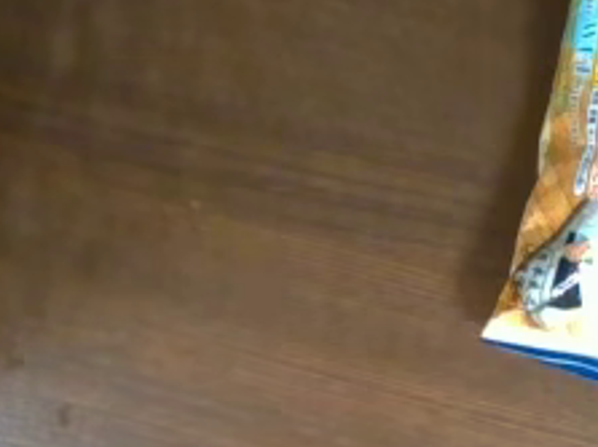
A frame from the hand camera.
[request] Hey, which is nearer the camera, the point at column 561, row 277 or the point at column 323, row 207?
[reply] The point at column 561, row 277
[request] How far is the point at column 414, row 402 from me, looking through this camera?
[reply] 14.7 in
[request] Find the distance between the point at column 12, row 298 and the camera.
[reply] 15.9 in
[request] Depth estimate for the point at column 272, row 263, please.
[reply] 15.3 in
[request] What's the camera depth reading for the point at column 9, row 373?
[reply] 15.8 in
